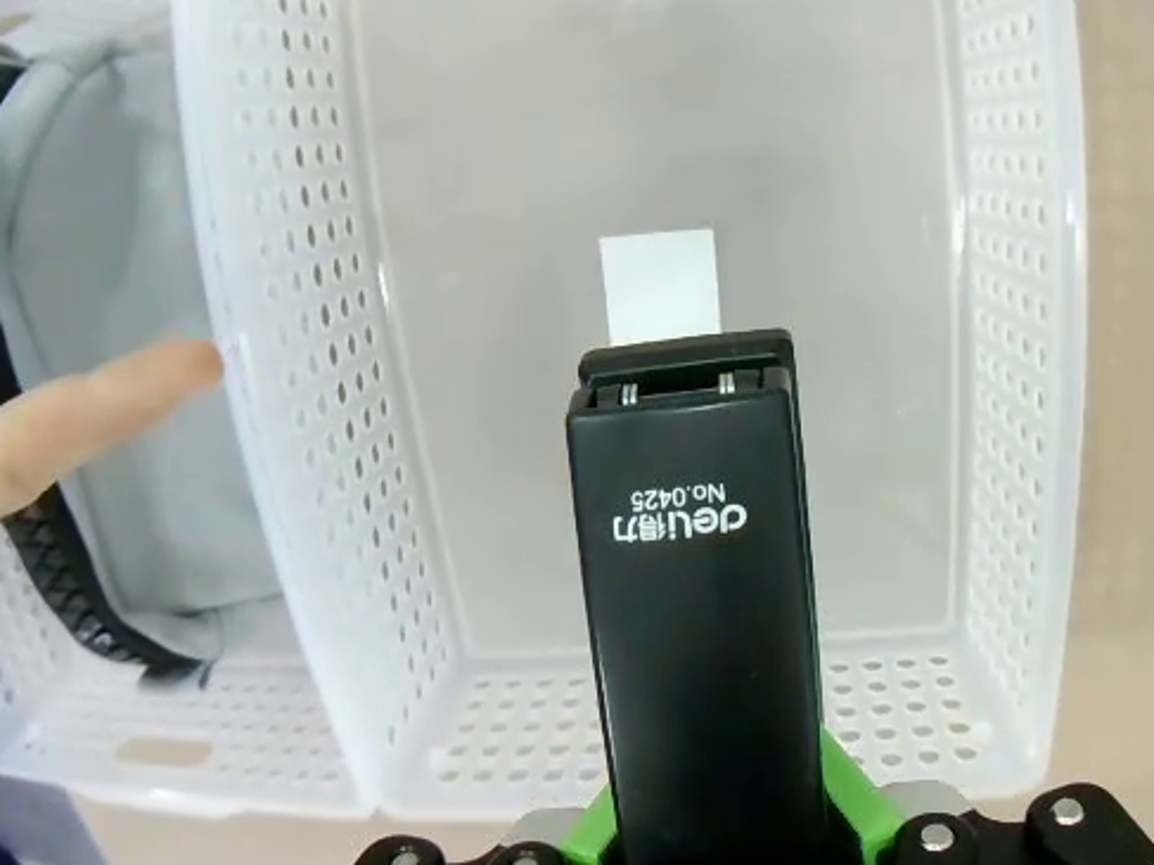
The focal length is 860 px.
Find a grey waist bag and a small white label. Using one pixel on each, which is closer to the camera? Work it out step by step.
Grey waist bag: at (65, 264), depth ≈ 21.0 cm
Small white label: at (659, 276), depth ≈ 26.1 cm
Depths: 21.0 < 26.1
Closer: grey waist bag
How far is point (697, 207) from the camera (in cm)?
25.1
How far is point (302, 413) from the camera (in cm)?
22.6
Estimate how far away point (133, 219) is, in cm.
23.5
